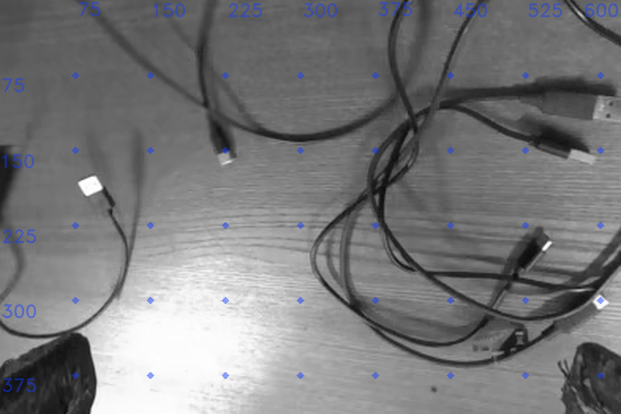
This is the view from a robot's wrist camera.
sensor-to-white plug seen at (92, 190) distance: 40.3 cm
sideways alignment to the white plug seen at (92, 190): 19.3 cm left
